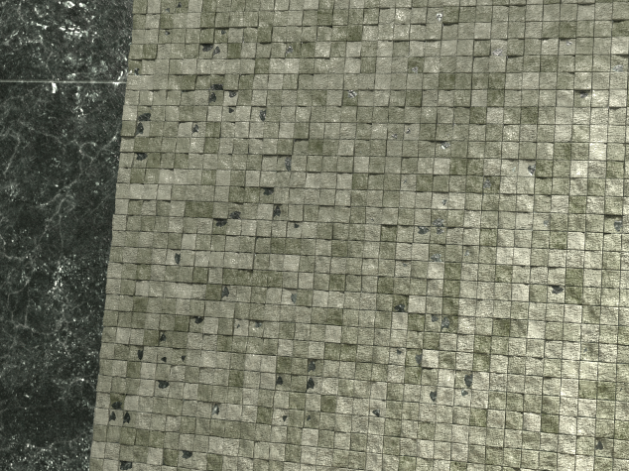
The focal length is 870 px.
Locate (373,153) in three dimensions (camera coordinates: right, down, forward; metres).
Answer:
(0.07, -0.10, 1.05)

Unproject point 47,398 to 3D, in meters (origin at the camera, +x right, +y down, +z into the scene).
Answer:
(-0.33, 0.21, 1.23)

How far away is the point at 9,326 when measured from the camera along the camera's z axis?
126 cm

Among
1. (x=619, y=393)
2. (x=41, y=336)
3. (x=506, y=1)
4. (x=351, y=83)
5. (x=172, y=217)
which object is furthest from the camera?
(x=41, y=336)

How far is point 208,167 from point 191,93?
0.10m

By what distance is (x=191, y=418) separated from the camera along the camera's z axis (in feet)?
3.71

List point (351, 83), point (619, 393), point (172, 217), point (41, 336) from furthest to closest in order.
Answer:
point (41, 336), point (172, 217), point (351, 83), point (619, 393)

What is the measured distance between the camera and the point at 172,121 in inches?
46.4

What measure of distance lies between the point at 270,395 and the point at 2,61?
0.61 metres

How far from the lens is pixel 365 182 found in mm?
1055

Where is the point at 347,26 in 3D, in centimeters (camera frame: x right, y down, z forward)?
(4, -26, 108)

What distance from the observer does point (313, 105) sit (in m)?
1.09

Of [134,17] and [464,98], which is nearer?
[464,98]

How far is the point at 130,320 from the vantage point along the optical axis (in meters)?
1.18

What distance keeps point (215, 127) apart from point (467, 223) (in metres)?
0.36

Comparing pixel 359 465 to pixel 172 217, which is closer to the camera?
pixel 359 465

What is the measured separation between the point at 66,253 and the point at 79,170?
0.11 meters

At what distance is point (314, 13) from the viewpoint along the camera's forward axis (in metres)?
1.10

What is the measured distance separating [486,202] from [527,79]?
0.49 ft

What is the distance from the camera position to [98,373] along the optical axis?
3.93 ft

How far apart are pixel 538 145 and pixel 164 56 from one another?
1.69 feet

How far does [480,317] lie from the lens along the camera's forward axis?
98cm

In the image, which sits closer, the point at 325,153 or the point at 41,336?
the point at 325,153
